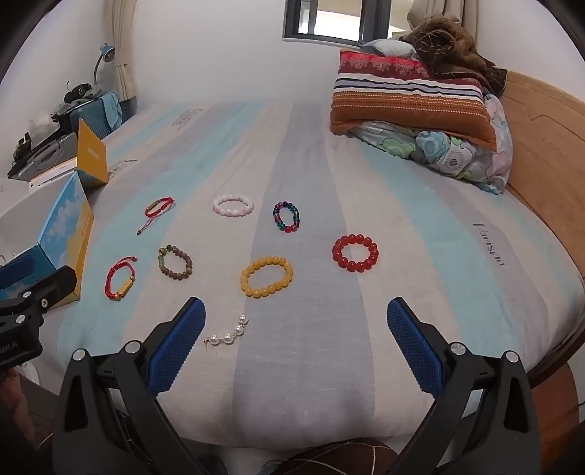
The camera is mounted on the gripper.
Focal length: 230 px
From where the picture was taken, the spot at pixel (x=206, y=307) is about 24.7 cm away.
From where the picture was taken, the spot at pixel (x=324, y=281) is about 29.5 cm away.
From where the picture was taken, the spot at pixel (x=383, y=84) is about 67.8 cm away.
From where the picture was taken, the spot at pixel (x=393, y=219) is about 41.6 cm away.
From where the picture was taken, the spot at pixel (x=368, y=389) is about 18.9 cm away.
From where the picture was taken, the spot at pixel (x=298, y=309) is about 26.0 cm away.
